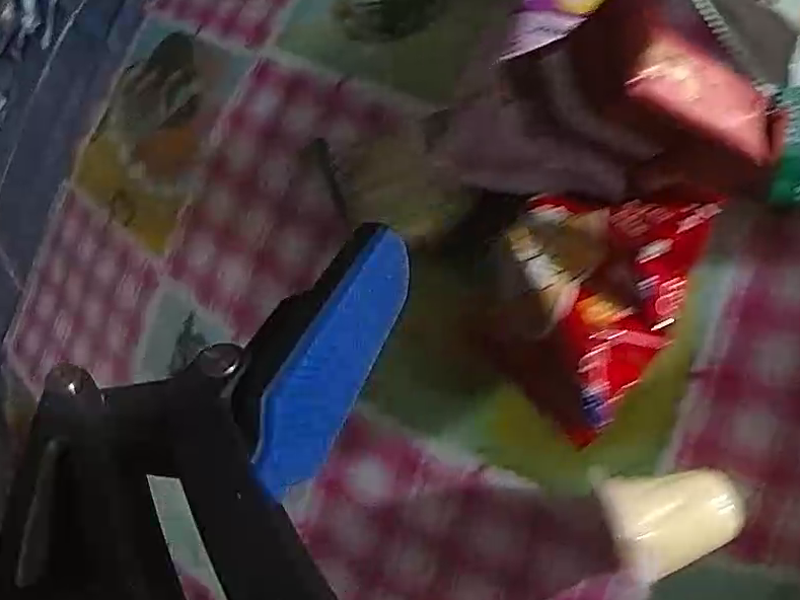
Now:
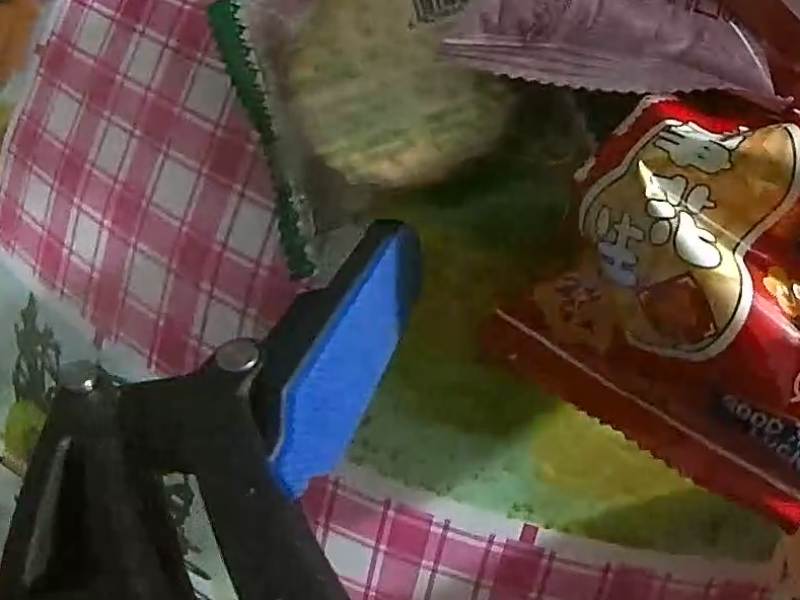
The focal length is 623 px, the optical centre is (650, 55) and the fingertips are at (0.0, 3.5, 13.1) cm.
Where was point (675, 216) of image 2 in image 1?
[526, 260]
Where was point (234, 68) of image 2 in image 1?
[330, 179]
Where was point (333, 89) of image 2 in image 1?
[382, 189]
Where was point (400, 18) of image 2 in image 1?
[418, 150]
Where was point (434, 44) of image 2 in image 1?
[433, 165]
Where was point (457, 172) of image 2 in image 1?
[448, 238]
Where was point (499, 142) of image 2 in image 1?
[468, 220]
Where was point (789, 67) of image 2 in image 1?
[636, 173]
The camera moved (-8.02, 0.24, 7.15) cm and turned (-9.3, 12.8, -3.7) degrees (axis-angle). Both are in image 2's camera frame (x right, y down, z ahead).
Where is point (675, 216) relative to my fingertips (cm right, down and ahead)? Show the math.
Same point in image 1: (526, 260)
Lens distortion: small
Without the rotation = (526, 260) rotated by (9.3, -12.8, 3.7) degrees = (369, 150)
Disparity in x = 369 − 675 = -306 px
Pixels from centre = 369 − 650 = -281 px
Depth = (focal length × move right − pixels from centre × move ahead) / disparity = (623 × (-8.02) − (-281) × 7.15) / (-306) = (-4996.46 − (-2009.15)) / (-306) = -2987.31 / (-306) = 9.8 cm
Right of the camera = (x − centre x) × depth / focal length = (675 − 650) × 9.8 / 623 = 0.4 cm
Down from the camera = (y − centre y) × depth / focal length = (216 − 55) × 9.8 / 623 = 2.5 cm
Offset = (right, down, depth) − fingertips = (0.4, 2.5, 9.8) − (0.0, 3.5, 13.1) = (0.4, -1.0, -3.3) cm
Between the fingers? maybe
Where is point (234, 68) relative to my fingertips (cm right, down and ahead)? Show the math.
Same point in image 1: (330, 179)
Lens distortion: noticeable, but triangulation still works here
Without the rotation = (330, 179) rotated by (9.3, -12.8, 3.7) degrees = (130, 59)
Disparity in x = 130 − 234 = -104 px
Pixels from centre = 130 − 650 = -520 px
Depth = (focal length × move right − pixels from centre × move ahead) / disparity = (623 × (-8.02) − (-520) × 7.15) / (-104) = (-4996.46 − (-3718)) / (-104) = -1278.46 / (-104) = 12.3 cm
Right of the camera ≈ -9.8 cm
Down from the camera ≈ 0.3 cm
Offset = (right, down, depth) − fingertips = (-9.8, 0.3, 12.3) − (0.0, 3.5, 13.1) = (-9.8, -3.2, -0.8) cm
Between the fingers? no
